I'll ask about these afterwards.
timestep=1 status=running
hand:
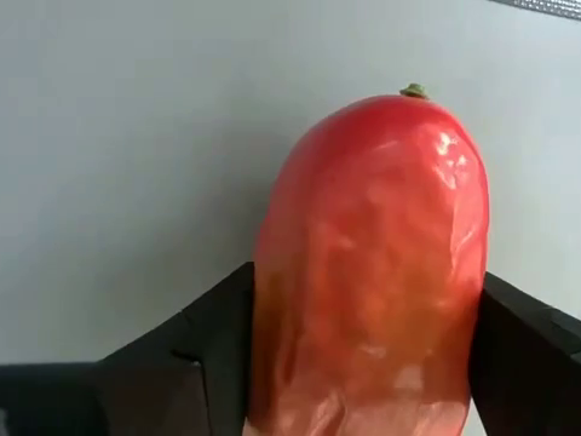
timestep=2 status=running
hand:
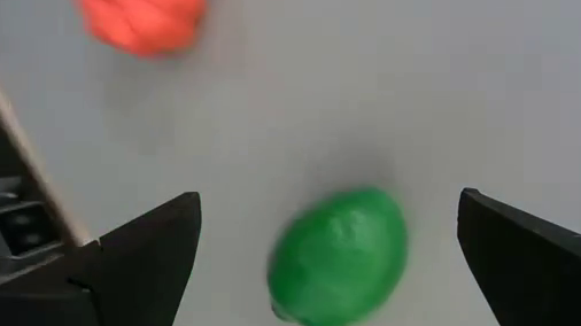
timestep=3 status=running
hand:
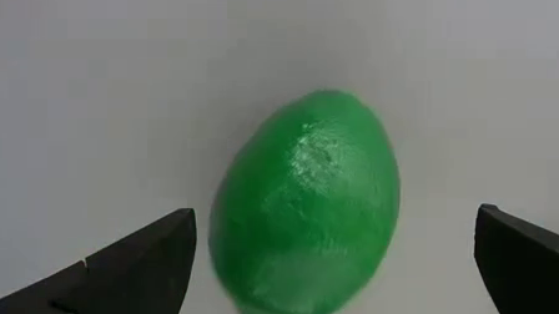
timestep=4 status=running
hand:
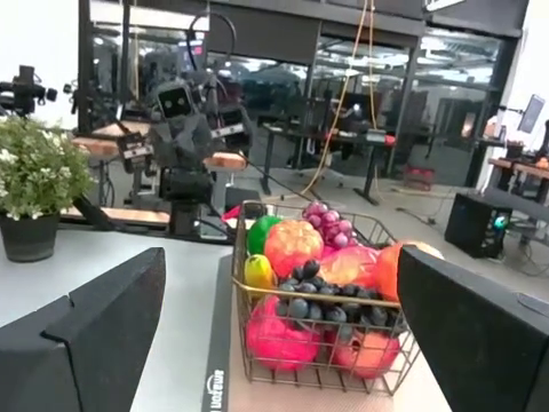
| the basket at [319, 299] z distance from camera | 338 mm |
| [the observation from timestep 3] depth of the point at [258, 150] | 145 mm |
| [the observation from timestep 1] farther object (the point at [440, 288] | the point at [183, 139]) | the point at [183, 139] |
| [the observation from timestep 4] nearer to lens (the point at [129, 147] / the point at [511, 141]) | the point at [129, 147] |
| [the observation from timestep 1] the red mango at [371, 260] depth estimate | 73 mm |
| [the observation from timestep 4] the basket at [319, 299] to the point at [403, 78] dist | 5141 mm |
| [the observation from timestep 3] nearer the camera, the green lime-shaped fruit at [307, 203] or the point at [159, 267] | the point at [159, 267] |
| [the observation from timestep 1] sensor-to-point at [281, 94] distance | 123 mm |
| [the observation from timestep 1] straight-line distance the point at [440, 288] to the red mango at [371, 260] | 15 mm |
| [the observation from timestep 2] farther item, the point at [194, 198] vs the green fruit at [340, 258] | the green fruit at [340, 258] |
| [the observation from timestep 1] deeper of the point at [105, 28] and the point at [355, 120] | the point at [105, 28] |
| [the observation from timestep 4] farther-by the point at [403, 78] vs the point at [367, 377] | 4497 mm |
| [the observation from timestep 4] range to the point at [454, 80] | 5096 mm |
